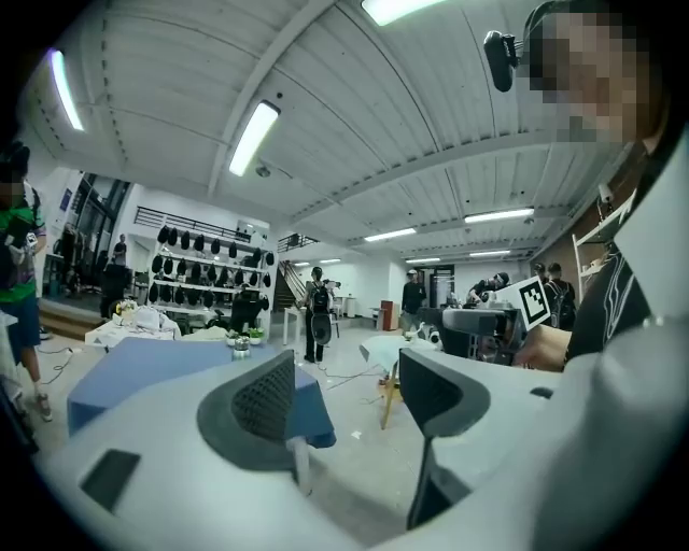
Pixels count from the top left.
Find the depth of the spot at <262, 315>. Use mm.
roughly 3036mm
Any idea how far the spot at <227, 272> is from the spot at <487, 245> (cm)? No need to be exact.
roughly 654cm
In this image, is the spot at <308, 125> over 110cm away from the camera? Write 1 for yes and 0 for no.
1
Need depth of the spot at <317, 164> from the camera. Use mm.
roughly 2059mm
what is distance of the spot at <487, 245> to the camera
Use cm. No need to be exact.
roughly 405cm
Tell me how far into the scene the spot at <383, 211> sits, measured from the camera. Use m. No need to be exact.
roughly 3.28m
